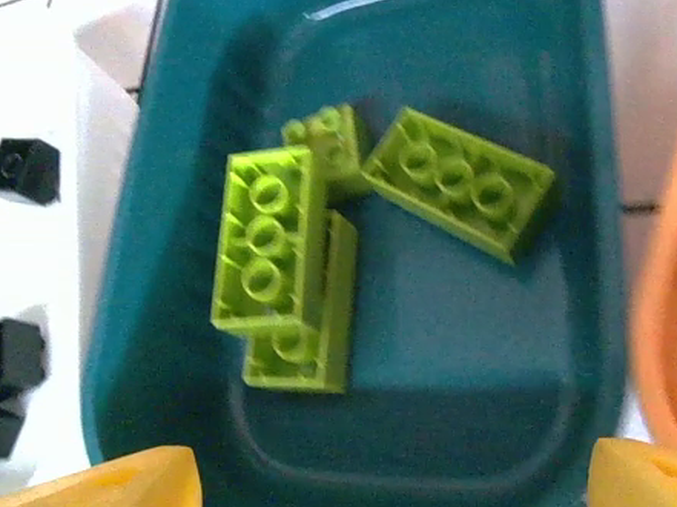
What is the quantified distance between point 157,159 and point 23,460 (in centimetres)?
16.0

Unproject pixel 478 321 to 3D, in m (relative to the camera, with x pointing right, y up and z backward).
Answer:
(0.050, -0.024, -0.213)

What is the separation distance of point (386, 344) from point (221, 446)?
0.238 ft

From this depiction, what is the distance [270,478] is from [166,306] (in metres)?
0.07

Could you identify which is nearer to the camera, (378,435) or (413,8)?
(378,435)

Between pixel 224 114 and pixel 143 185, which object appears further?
pixel 224 114

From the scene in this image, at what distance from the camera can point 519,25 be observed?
246mm

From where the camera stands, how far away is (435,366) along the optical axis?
0.21 m

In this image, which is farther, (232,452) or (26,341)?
(26,341)

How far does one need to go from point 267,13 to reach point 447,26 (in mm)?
84

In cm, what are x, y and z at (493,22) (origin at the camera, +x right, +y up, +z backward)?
(6.6, 9.8, -25.3)

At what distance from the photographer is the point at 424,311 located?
22.3 cm

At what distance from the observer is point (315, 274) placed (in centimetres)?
21.4

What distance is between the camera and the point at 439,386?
0.21 metres

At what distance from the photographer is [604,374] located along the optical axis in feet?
0.44

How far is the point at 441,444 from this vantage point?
0.20m

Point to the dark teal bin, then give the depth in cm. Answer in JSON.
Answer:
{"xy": [501, 323], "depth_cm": 20.9}

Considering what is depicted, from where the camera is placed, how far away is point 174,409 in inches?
8.69
